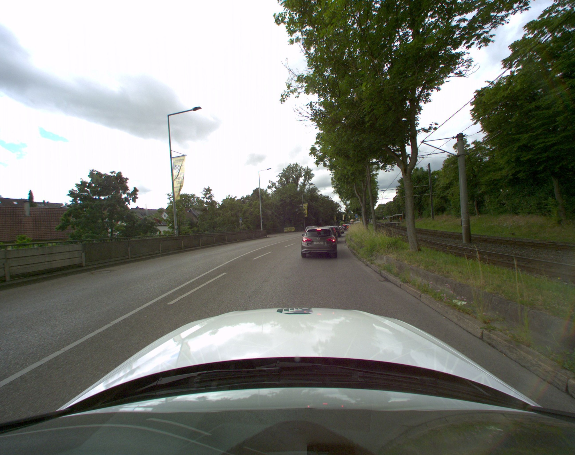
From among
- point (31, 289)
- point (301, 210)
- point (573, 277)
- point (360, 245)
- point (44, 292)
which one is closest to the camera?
point (573, 277)

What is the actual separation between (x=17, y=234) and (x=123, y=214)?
27.0 meters

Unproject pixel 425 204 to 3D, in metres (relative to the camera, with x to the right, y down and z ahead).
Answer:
(30.01, -4.70, 48.11)

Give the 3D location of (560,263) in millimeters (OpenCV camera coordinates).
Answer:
(8335, 1133, 6677)

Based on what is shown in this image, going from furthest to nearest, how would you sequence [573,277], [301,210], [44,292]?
[301,210]
[44,292]
[573,277]

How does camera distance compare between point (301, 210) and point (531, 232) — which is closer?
point (531, 232)

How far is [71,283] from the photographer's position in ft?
20.9

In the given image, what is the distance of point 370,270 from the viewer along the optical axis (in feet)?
24.0

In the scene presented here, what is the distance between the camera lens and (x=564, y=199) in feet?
51.7

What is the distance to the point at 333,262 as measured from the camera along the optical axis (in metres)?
9.10

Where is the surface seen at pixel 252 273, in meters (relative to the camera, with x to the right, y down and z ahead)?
(-1.31, 1.56, 7.24)

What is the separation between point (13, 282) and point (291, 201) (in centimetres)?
5226

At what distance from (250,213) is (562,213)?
40800mm

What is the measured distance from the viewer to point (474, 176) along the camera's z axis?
25.6 meters

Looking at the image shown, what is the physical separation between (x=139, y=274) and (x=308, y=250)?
6684 millimetres

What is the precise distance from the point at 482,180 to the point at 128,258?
31.9 m

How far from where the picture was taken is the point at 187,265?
8.95 metres

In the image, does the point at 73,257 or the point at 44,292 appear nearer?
the point at 44,292

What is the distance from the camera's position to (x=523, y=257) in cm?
790

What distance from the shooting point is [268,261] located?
31.2 ft

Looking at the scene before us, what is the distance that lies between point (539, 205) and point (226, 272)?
25361 millimetres

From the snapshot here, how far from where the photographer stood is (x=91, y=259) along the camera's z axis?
8689 mm

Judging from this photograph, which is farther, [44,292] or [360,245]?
[360,245]
